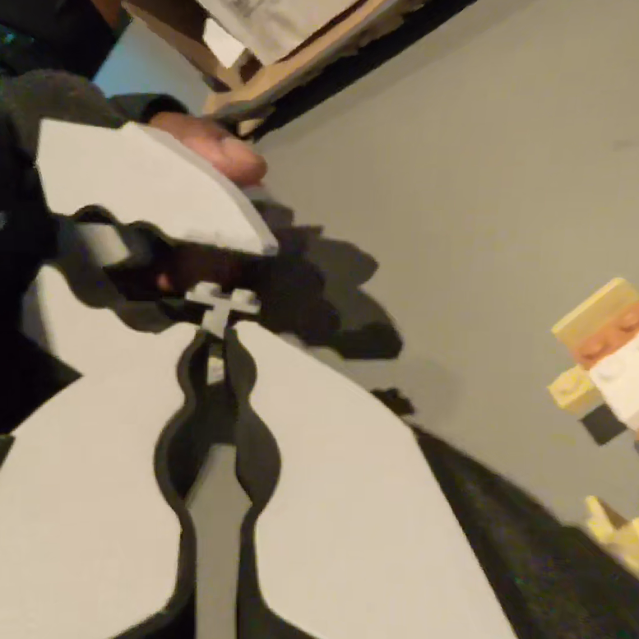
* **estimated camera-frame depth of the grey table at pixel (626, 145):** 0.195 m
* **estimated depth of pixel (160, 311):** 0.184 m
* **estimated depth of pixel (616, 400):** 0.126 m
